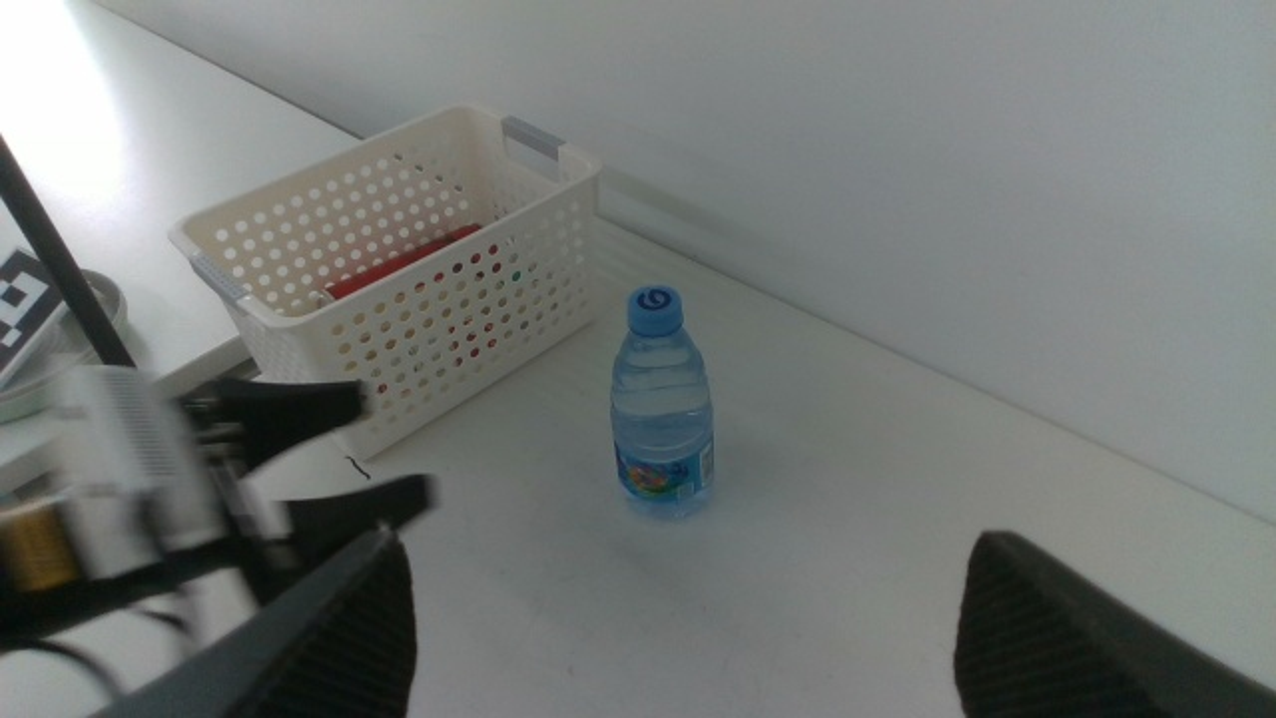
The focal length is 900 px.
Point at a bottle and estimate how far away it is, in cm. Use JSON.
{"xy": [662, 407], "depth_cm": 53.3}
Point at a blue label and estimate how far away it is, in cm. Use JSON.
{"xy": [652, 479], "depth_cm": 56.7}
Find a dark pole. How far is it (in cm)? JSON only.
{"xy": [46, 248], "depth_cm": 58.0}
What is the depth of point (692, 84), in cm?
70.2
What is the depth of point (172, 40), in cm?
135.2
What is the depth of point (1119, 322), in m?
0.567
